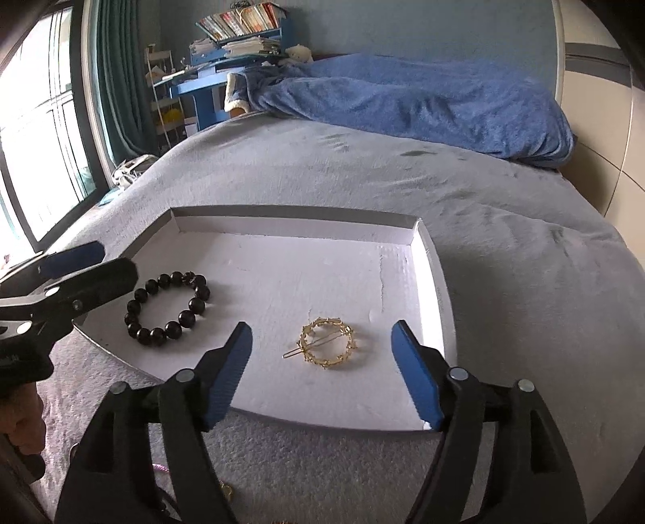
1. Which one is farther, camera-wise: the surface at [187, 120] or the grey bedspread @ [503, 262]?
the surface at [187, 120]
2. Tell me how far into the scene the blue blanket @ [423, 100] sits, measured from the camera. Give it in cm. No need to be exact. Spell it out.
sixty-seven centimetres
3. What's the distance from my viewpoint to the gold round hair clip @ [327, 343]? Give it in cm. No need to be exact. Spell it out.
seventeen centimetres
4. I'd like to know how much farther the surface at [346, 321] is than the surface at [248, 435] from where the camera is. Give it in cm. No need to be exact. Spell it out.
six centimetres
